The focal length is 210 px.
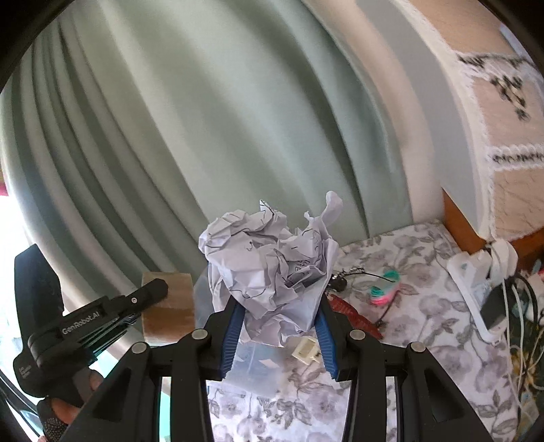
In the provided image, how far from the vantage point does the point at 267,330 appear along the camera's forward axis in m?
0.111

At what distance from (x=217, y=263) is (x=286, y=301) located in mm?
38

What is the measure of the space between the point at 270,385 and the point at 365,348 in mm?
333

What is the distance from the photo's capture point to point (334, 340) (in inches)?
2.93

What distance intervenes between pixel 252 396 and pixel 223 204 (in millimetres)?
429

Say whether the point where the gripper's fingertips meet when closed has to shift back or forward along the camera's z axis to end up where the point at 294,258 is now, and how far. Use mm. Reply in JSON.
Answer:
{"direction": "back", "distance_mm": 24}

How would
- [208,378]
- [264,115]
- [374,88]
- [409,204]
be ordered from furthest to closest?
1. [409,204]
2. [264,115]
3. [374,88]
4. [208,378]

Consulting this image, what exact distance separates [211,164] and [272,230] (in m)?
0.365

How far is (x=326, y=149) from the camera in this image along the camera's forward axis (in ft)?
1.221

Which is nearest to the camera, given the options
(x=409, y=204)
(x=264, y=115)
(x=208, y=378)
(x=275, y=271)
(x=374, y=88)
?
(x=208, y=378)

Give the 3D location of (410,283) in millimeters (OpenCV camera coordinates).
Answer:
(273, 88, 351)

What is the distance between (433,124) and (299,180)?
0.314m

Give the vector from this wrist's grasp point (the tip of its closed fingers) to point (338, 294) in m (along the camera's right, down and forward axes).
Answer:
(0.142, 0.085, 0.310)

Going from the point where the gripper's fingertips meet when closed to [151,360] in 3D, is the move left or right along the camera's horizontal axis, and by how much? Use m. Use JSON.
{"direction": "left", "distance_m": 0.049}

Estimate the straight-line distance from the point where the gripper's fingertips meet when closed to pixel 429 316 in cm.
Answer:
32.2

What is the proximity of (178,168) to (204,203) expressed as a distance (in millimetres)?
111

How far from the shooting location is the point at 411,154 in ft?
1.205

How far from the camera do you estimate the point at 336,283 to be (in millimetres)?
443

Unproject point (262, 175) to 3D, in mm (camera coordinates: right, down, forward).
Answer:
(-25, -136, 434)

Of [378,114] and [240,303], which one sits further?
[378,114]

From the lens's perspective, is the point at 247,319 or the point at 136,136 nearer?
the point at 247,319

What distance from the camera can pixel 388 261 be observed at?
0.425 meters

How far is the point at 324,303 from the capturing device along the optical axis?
0.326 feet

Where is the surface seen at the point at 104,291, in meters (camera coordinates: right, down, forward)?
(-0.370, 0.114, 0.335)

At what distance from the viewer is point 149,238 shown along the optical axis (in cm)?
46.1

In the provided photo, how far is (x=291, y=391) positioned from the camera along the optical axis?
12.08 inches

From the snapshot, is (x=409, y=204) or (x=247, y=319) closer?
(x=247, y=319)
